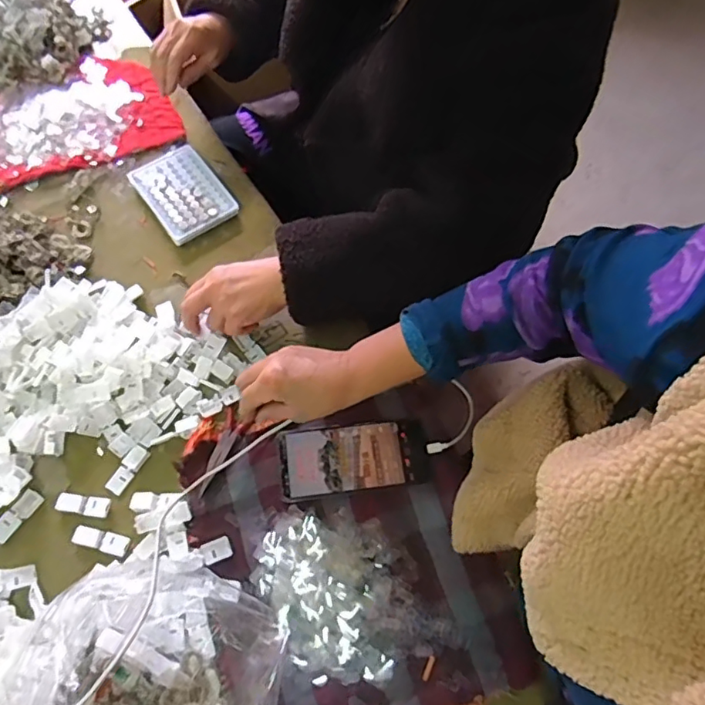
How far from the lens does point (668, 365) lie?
0.855ft

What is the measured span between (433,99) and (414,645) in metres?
0.58

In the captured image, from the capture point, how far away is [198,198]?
0.72m

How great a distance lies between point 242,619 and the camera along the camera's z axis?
0.51 m

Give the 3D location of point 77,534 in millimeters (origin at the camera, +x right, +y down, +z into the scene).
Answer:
(-282, 187, 566)

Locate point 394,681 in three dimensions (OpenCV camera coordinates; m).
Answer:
(0.039, 0.309, 0.521)

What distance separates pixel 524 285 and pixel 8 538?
0.56m

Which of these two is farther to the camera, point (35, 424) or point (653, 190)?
point (653, 190)

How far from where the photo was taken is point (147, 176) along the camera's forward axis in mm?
735

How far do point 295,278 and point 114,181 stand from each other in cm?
34.3

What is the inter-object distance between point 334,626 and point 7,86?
0.83m

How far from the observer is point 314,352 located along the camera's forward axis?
1.748 feet

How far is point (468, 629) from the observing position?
0.55 m

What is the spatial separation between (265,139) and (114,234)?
33.8 centimetres

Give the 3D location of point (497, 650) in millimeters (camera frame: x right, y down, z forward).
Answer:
(141, 292, 544)

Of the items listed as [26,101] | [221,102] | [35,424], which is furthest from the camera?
[221,102]

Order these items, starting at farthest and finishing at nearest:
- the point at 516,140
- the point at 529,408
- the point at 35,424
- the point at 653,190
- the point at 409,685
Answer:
1. the point at 653,190
2. the point at 516,140
3. the point at 35,424
4. the point at 409,685
5. the point at 529,408

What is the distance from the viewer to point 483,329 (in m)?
0.45

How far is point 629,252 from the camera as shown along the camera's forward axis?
0.36 meters

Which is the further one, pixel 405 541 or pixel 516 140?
pixel 516 140

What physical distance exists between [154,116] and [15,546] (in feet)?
1.91

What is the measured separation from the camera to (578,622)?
0.29 m

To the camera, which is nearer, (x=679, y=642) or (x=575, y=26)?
(x=679, y=642)
